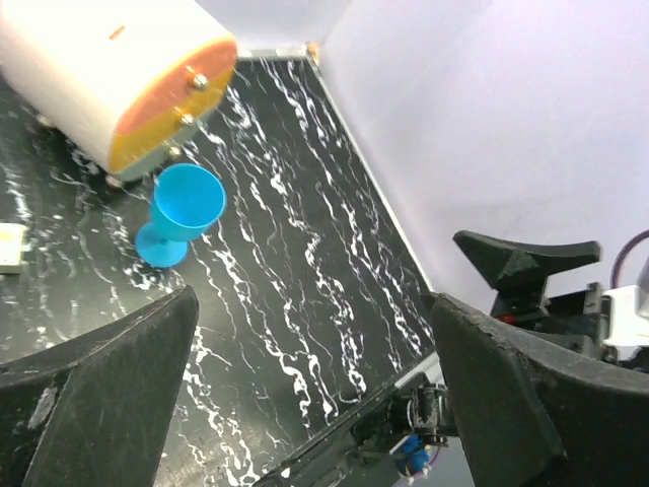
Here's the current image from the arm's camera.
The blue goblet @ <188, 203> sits 416 mm from the gripper's fingertips.
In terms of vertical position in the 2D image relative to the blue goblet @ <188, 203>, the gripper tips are further down.
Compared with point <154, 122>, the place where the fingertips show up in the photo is lower.
